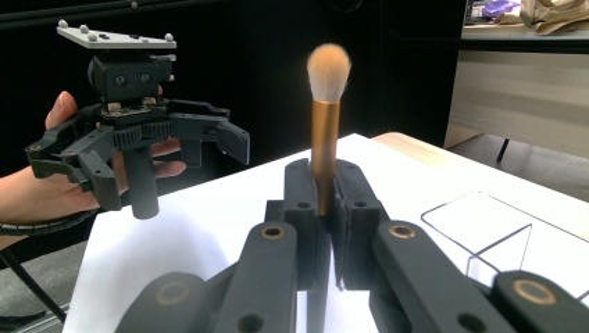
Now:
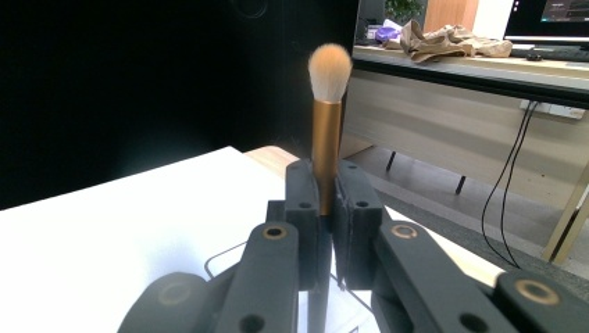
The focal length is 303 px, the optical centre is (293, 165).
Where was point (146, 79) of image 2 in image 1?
[257, 81]
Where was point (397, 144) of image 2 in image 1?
[514, 131]
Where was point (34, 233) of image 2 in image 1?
[214, 207]
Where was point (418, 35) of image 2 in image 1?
[545, 2]
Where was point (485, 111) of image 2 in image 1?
out of view
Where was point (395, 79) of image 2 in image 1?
[511, 58]
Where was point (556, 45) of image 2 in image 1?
out of view
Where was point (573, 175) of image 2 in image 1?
out of view
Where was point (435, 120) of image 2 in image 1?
[568, 99]
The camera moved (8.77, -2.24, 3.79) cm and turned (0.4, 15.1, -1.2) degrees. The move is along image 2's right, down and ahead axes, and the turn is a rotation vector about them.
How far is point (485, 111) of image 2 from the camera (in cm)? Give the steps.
In image 1: out of view, so can't triangulate
Depth by eye ~ 117.3 cm
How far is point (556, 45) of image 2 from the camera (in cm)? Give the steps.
In image 1: out of view, so can't triangulate
Depth by eye ~ 120.4 cm
